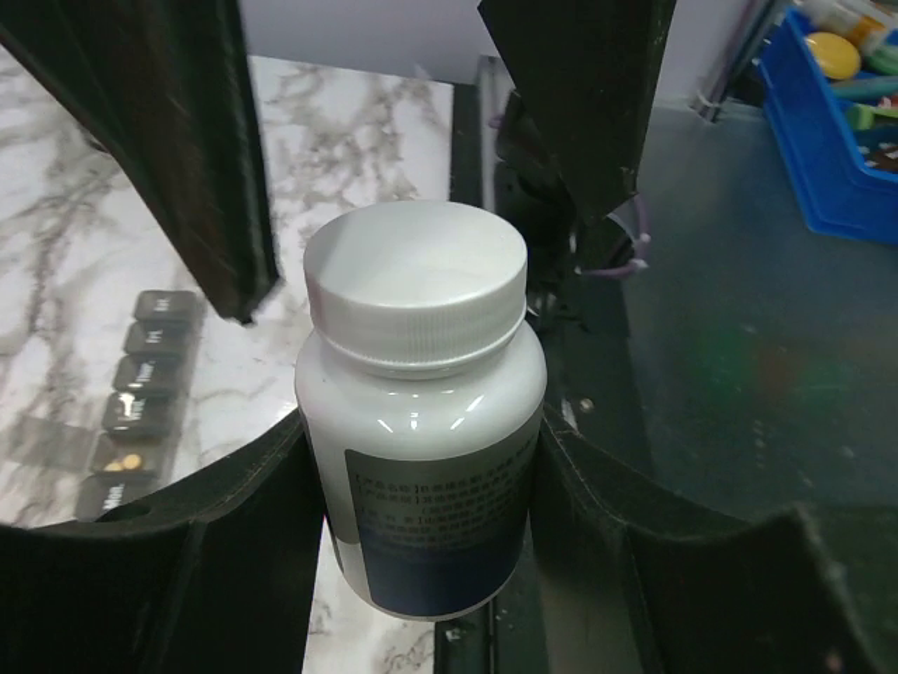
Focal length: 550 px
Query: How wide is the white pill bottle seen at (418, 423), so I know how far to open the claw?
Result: 1.7 in
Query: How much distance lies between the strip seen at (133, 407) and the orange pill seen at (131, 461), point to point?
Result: 1.3 in
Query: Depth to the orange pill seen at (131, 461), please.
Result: 13.5 in
